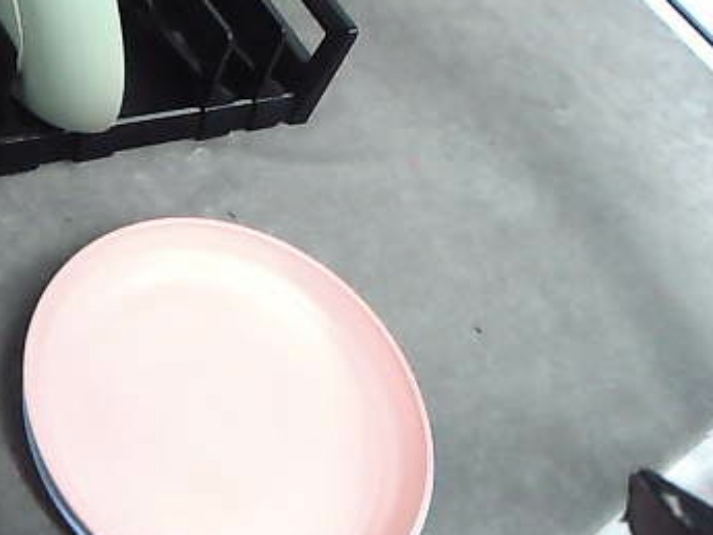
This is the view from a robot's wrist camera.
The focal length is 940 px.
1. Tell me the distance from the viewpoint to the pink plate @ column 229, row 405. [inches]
About 17.9 in from the camera.
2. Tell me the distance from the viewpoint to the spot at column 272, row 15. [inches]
About 22.3 in from the camera.
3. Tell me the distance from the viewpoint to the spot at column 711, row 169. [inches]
About 33.5 in from the camera.
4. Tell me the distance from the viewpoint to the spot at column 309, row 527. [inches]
About 17.0 in from the camera.
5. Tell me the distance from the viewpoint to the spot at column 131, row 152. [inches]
About 21.2 in from the camera.
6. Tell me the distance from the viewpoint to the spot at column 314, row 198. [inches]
About 23.1 in from the camera.
